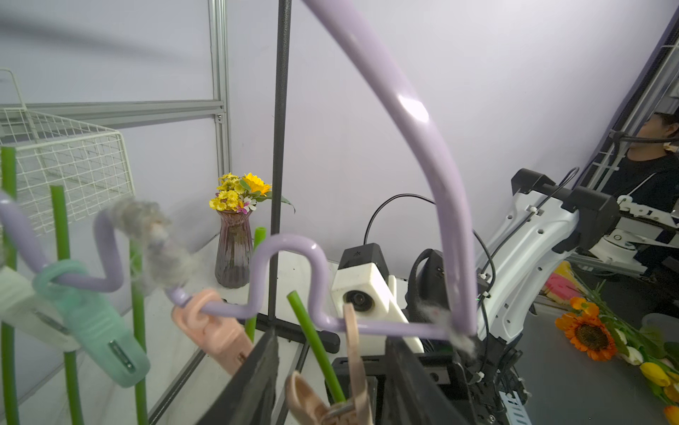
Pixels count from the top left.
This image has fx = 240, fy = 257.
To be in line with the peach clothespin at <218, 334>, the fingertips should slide 0.05m to the left.
